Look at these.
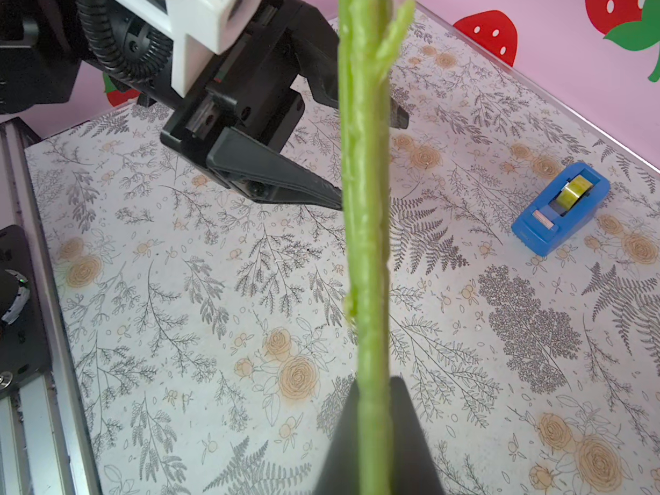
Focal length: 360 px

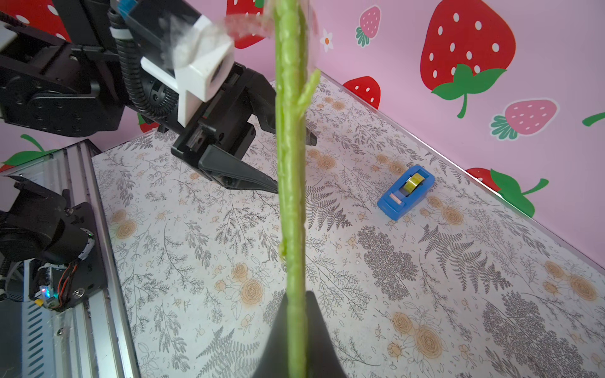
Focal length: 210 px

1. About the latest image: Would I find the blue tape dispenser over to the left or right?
right
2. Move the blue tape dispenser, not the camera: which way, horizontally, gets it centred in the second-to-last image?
left
